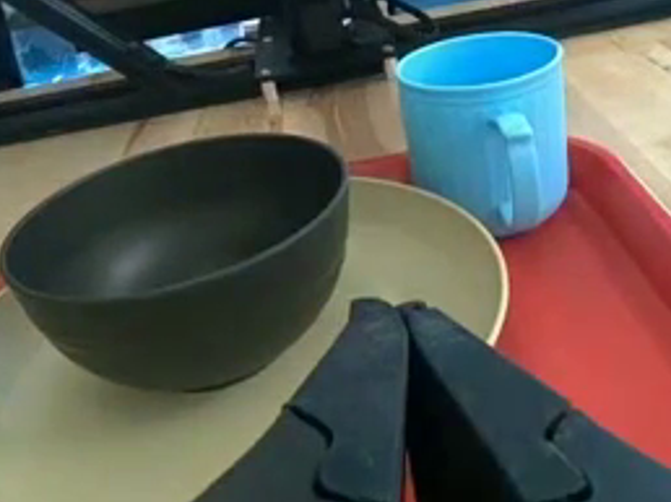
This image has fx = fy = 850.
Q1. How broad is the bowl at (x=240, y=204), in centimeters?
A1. 13.6 cm.

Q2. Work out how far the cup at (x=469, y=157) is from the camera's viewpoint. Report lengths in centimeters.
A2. 41.7 cm.

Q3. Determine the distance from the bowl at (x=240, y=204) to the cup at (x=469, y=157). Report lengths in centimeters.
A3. 11.4 cm.

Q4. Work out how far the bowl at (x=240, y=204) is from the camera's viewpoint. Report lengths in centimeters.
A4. 40.5 cm.

